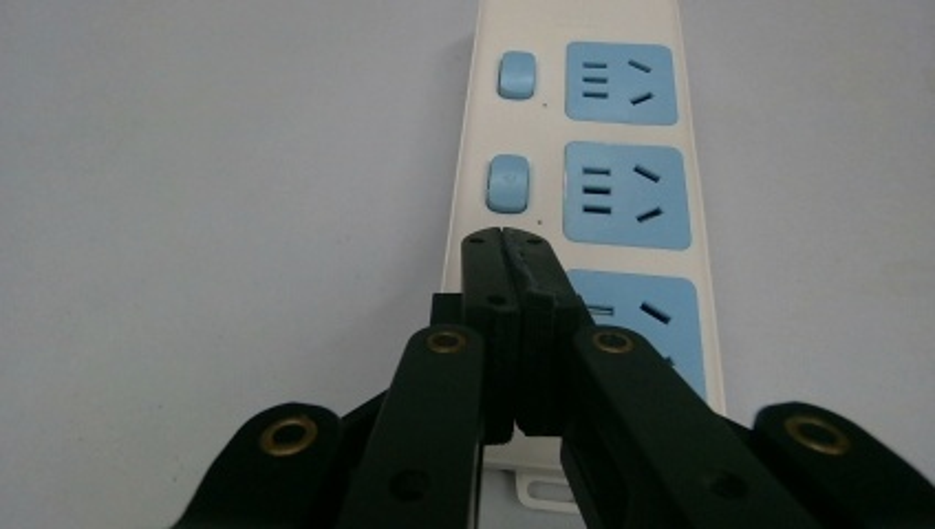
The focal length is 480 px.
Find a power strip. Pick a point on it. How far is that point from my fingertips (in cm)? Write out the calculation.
Where the fingertips would meet: at (510, 273), depth ≈ 11.2 cm
Power strip: at (578, 164), depth ≈ 13.9 cm
Forward = object depth - fingertip depth = 13.9 - 11.2 = 2.7 cm
Right of the fingertips ≈ 2.2 cm
Down from the fingertips ≈ -3.1 cm
Straight-line distance = √(forward² + right² + down²) = √(2.7² + 2.2² + (-3.1)²) = 4.7 cm
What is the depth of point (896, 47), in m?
0.191
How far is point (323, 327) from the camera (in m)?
0.152
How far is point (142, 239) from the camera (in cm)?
16.8
